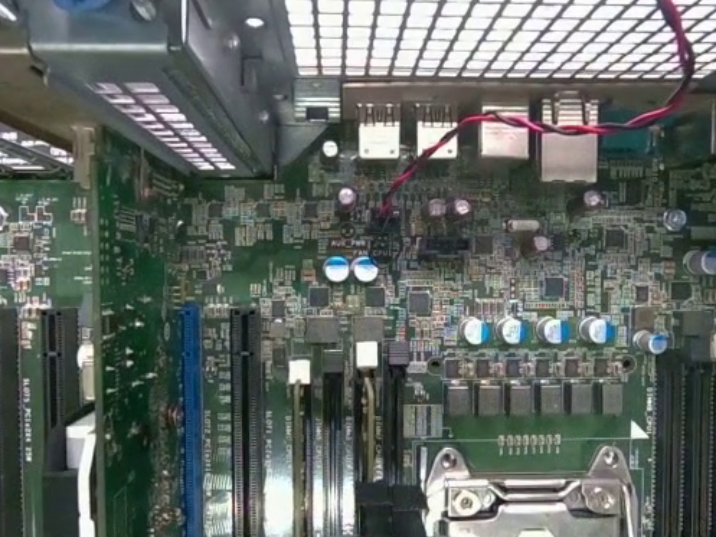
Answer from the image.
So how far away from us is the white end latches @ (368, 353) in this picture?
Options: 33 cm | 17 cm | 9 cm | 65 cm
17 cm
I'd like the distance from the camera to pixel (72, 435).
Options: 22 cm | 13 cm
13 cm
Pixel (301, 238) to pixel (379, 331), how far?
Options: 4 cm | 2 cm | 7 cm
4 cm
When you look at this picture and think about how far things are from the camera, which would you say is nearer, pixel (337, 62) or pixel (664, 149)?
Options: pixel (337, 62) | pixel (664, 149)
pixel (337, 62)
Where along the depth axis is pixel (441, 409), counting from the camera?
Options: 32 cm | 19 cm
19 cm
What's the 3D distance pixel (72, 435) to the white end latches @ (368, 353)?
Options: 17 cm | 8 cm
8 cm
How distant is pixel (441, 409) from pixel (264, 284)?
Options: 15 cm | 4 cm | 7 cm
7 cm
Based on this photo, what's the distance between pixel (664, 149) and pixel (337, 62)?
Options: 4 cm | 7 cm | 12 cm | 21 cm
12 cm
